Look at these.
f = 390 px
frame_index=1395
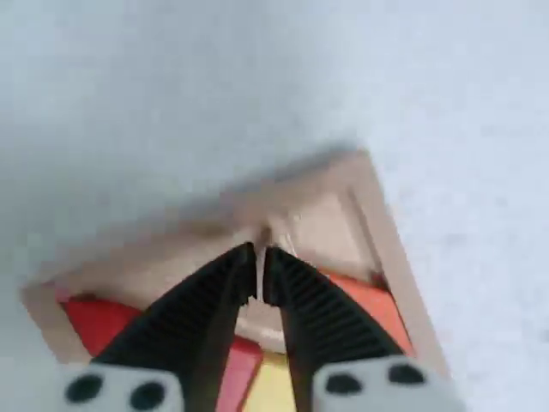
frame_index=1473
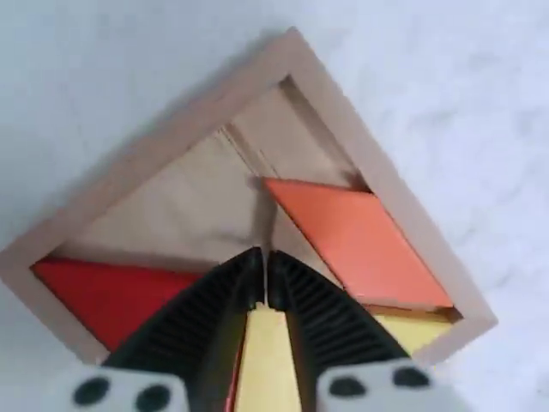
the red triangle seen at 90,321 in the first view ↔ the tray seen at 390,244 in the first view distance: 107 mm
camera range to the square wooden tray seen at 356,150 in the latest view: 120 mm
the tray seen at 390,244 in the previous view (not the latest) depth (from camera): 141 mm
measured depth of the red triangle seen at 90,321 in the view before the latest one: 131 mm
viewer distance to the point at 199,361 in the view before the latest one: 83 mm
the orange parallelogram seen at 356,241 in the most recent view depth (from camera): 121 mm
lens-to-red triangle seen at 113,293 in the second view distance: 125 mm
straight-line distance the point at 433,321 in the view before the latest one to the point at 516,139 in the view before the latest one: 73 mm
